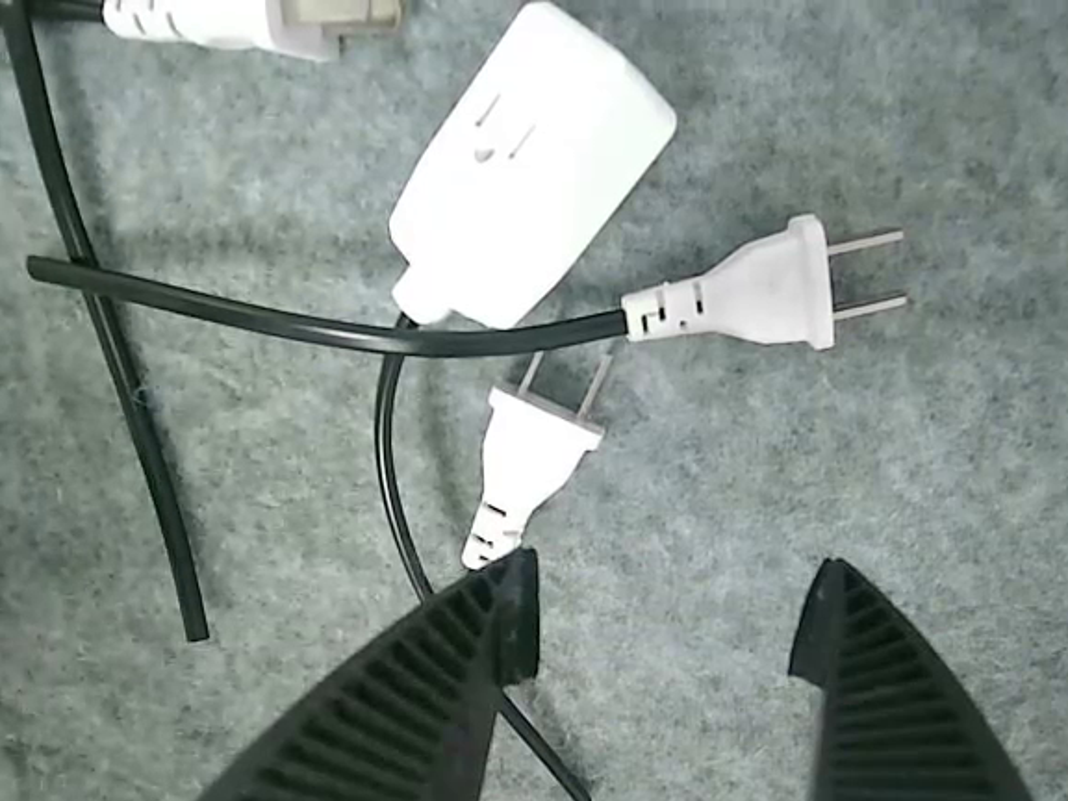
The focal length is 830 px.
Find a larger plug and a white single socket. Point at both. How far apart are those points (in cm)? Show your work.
Larger plug: at (750, 297), depth ≈ 15.7 cm
White single socket: at (533, 158), depth ≈ 13.7 cm
Offset in the image plane ≈ 4.3 cm
Depth offset = 15.7 − 13.7 = 2.0 cm
Distance = √(offset in the image plane² + depth offset²) = √(4.3² + 2.0²) = 4.7 cm
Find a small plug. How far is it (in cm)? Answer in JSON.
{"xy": [531, 451], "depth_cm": 16.8}
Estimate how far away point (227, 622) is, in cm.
19.7
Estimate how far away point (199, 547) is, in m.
0.192
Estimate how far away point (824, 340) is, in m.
0.159
